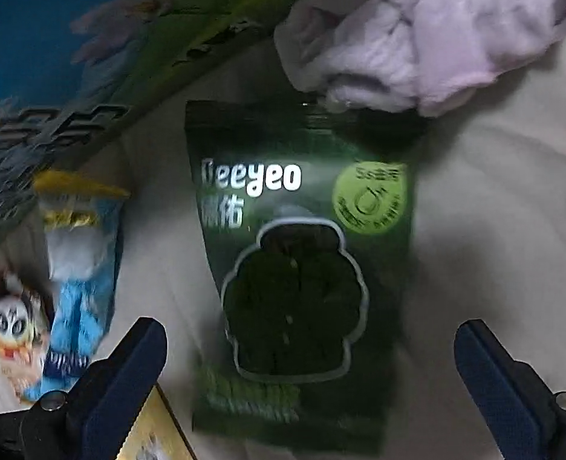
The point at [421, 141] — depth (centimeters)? 11.9
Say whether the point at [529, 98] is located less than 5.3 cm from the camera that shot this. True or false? false
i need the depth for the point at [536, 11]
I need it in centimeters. 7.1
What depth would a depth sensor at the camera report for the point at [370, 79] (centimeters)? 9.5
